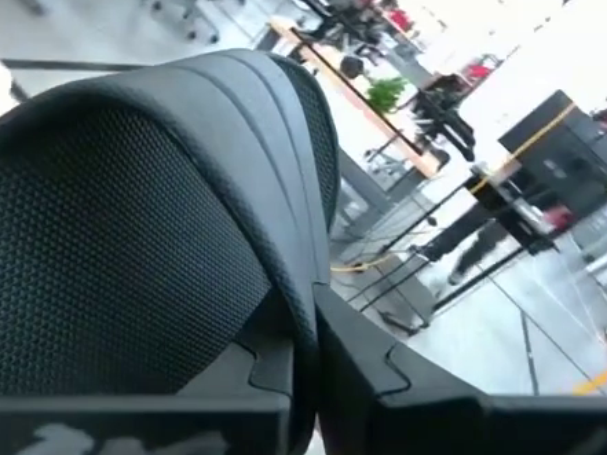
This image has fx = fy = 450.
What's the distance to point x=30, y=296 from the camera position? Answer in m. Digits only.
0.10
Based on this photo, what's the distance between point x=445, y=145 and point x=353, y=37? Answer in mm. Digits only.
881
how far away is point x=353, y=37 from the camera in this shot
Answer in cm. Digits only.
282
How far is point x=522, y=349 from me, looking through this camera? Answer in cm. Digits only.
389
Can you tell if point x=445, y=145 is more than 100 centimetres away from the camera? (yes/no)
yes
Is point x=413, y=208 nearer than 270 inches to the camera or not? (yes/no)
yes
